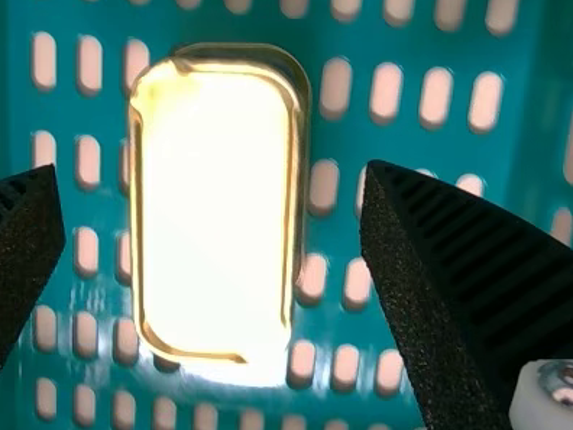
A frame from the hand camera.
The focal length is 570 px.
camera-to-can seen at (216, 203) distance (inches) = 6.6
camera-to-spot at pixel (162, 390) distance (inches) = 9.7
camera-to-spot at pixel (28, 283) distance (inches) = 4.6
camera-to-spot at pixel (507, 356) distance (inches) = 3.2
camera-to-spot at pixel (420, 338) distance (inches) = 4.0
